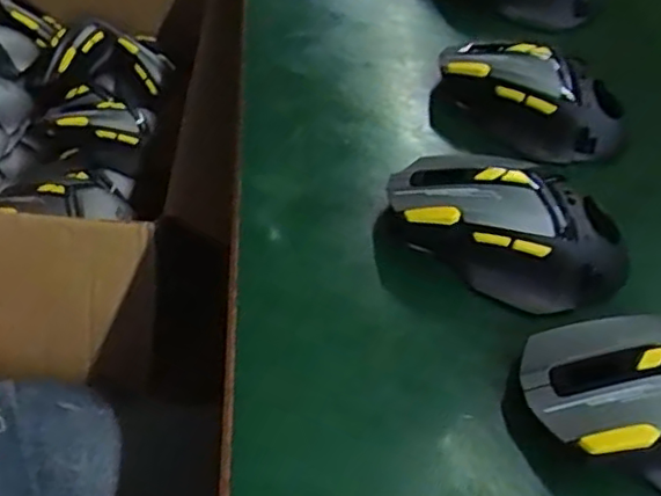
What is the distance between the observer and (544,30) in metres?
0.481

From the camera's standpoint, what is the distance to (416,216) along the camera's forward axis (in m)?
0.320

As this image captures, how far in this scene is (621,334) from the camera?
281mm

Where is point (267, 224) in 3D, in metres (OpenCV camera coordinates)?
(-0.030, -0.011, 0.342)

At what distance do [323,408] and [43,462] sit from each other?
17.5cm

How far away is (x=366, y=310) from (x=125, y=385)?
0.265 meters

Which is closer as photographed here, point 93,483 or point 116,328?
point 93,483

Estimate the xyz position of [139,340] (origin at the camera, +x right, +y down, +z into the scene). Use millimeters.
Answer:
(-136, 66, 503)

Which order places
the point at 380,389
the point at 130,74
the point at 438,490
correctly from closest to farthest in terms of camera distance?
1. the point at 438,490
2. the point at 380,389
3. the point at 130,74

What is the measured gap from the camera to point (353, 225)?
34.4cm

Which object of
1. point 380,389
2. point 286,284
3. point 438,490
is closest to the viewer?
point 438,490

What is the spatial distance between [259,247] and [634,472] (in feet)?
0.603

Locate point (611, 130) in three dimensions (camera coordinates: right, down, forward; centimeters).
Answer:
(15.5, -6.5, 38.7)

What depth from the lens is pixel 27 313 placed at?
49.8cm

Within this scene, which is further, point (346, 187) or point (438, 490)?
point (346, 187)

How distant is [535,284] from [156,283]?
0.275 meters

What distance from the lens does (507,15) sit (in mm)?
472

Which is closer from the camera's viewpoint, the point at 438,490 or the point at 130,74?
the point at 438,490

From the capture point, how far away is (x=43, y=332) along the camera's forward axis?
1.647ft

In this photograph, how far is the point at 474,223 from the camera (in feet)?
1.028

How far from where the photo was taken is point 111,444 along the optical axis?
1.272 ft

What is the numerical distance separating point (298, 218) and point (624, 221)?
168 mm

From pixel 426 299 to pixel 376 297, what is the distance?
0.023m
